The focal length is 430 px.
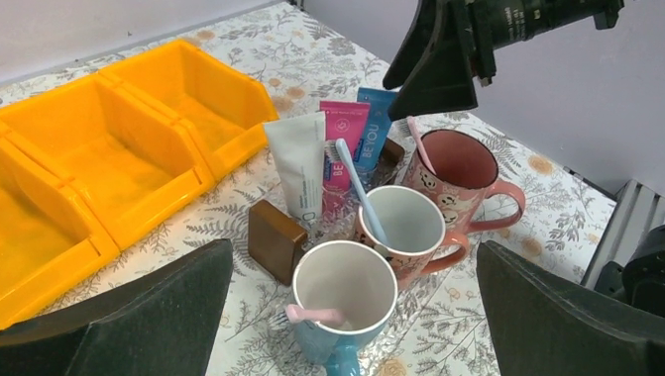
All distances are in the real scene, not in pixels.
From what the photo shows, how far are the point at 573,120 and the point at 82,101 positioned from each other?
70.3 cm

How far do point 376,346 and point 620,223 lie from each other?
0.43 m

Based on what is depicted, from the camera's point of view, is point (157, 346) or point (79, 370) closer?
point (79, 370)

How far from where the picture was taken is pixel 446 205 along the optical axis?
423 mm

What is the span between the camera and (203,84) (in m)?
0.59

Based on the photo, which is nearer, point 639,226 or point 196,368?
point 196,368

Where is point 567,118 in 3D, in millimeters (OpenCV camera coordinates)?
(392, -117, 684)

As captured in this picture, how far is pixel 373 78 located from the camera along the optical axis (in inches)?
28.96

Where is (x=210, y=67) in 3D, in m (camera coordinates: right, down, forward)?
(-0.155, -0.154, 0.558)

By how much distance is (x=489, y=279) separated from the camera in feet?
0.44

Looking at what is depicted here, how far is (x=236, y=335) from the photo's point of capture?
0.40 m

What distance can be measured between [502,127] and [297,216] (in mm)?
511

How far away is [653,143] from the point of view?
2.027 ft

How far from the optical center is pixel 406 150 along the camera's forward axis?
619 mm

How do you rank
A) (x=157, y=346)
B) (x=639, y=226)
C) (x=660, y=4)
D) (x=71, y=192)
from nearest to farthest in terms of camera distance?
(x=157, y=346)
(x=71, y=192)
(x=660, y=4)
(x=639, y=226)

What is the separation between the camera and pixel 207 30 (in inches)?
29.43

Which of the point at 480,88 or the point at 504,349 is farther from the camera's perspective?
the point at 480,88

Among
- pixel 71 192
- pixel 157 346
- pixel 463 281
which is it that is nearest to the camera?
pixel 157 346

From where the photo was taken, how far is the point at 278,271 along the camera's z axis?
1.407 ft

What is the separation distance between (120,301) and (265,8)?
2.850 feet

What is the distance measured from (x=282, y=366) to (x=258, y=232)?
4.93 inches

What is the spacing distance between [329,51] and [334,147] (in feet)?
1.52

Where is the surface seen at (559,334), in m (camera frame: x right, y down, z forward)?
(0.048, 0.031, 0.085)
